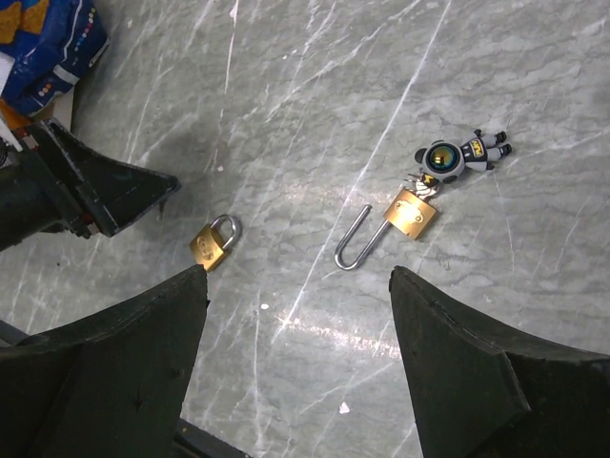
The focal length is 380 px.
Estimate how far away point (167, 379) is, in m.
0.107
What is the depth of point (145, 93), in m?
0.441
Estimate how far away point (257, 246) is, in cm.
34.3
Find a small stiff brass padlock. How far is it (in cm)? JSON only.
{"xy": [211, 248], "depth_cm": 35.5}
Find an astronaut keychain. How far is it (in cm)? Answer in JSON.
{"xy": [443, 161], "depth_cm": 24.7}
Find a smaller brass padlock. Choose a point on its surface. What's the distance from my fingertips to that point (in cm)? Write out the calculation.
Where the fingertips would meet: at (298, 273), depth ≈ 14.9 cm
Smaller brass padlock: at (410, 214), depth ≈ 26.3 cm
Forward = object depth - fingertip depth = 26.3 - 14.9 = 11.4 cm
Right of the fingertips ≈ 7.4 cm
Down from the fingertips ≈ -2.7 cm
Total distance = sqrt(forward^2 + right^2 + down^2) = sqrt(11.4^2 + 7.4^2 + (-2.7)^2) = 13.9 cm
